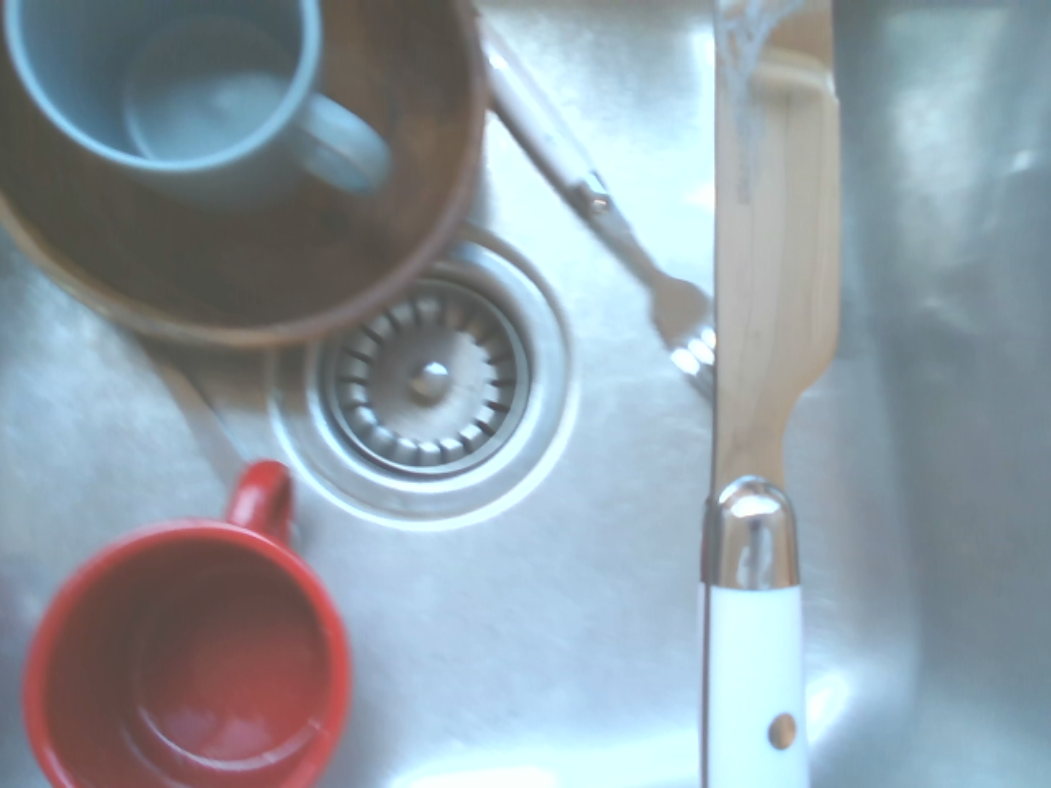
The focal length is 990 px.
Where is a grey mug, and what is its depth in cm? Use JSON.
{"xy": [156, 84], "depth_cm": 36.6}
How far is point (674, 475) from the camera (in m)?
0.386
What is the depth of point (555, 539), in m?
0.381
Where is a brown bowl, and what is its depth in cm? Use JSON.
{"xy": [248, 247], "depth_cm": 37.6}
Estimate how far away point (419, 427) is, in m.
0.399
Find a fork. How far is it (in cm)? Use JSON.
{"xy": [600, 215], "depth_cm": 39.3}
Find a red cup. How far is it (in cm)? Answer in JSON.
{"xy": [183, 665], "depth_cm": 36.0}
